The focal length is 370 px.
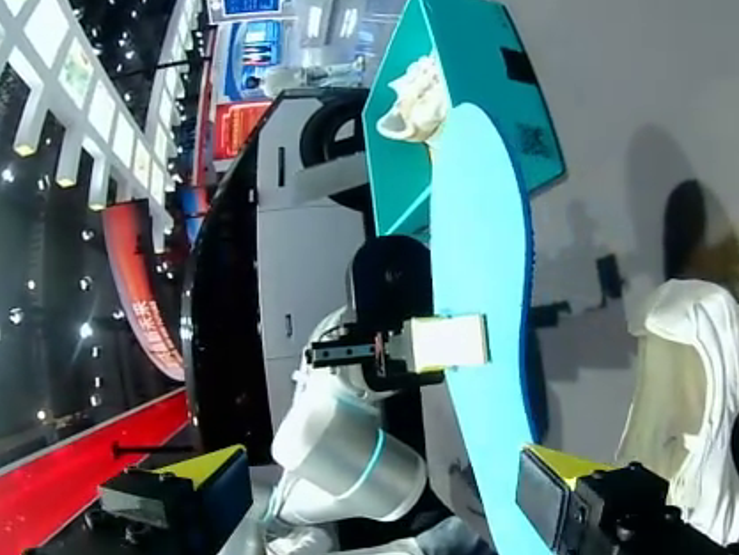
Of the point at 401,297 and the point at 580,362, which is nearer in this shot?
the point at 401,297

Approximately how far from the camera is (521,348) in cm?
13.9

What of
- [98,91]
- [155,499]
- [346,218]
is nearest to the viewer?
[155,499]

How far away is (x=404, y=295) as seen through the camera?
27.1cm

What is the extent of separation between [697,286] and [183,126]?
8262mm

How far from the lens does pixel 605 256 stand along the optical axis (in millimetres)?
343

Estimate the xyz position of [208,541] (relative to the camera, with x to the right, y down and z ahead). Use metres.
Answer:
(-0.043, 0.067, 0.074)

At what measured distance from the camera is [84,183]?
526.8 centimetres

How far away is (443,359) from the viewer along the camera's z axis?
17.0cm

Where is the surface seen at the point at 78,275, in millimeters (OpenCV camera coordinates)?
(-5083, -192, 5148)

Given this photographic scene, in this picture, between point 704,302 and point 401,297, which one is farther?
point 401,297

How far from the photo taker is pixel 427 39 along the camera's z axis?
0.518 meters

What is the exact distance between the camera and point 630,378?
30.8 centimetres

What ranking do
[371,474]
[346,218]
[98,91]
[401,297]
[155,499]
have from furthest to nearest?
[98,91], [346,218], [371,474], [401,297], [155,499]

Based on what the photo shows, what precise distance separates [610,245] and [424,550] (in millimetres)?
1231

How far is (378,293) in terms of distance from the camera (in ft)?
0.878

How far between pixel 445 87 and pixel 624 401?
38.7 centimetres

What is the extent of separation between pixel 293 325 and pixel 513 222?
2.514 meters

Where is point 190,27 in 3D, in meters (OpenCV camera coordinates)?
(-3.955, -5.649, 6.286)

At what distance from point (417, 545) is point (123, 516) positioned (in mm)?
1382

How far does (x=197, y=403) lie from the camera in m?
2.401

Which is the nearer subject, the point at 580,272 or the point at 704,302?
the point at 704,302

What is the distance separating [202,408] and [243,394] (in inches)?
13.26
